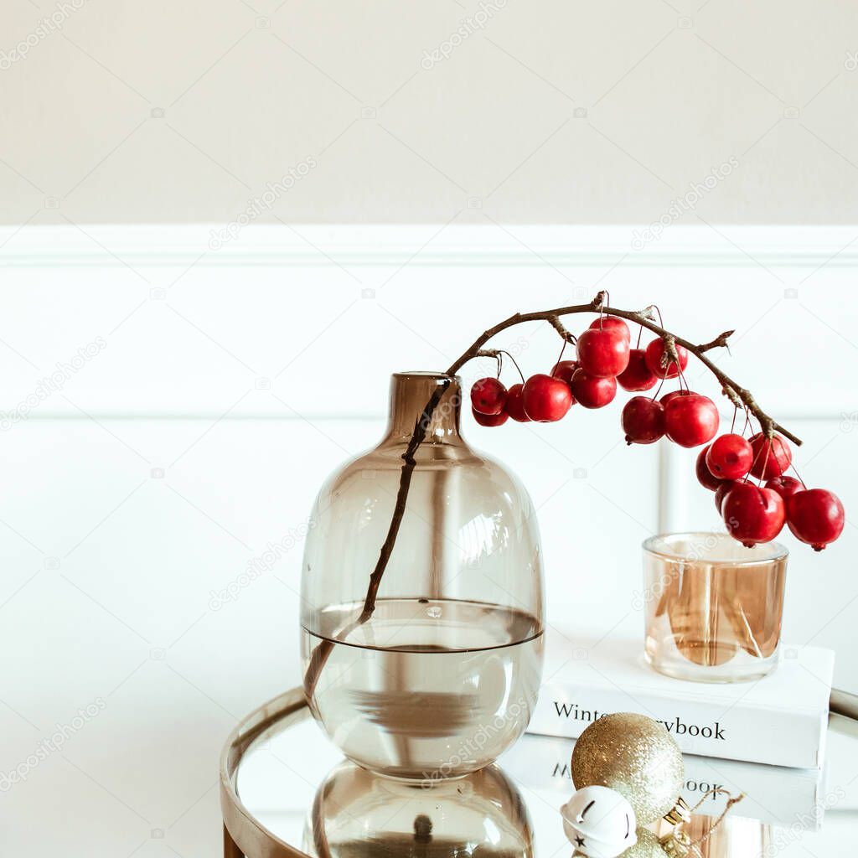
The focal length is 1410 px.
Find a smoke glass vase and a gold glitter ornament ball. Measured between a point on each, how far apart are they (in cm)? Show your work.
Smoke glass vase: at (425, 599), depth: about 74.7 cm
Gold glitter ornament ball: at (631, 762), depth: about 72.3 cm
Gap across the image: about 13.3 cm
Depth gap = 74.7 - 72.3 = 2.4 cm
Total distance = sqrt(gap across the image^2 + depth gap^2) = sqrt(13.3^2 + 2.4^2) = 13.5 cm
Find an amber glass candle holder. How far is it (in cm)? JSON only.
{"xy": [712, 607], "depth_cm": 84.0}
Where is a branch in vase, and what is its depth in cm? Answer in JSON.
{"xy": [475, 353], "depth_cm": 75.4}
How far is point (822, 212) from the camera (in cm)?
102.1
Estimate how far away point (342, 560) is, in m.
0.753
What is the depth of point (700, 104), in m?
1.023
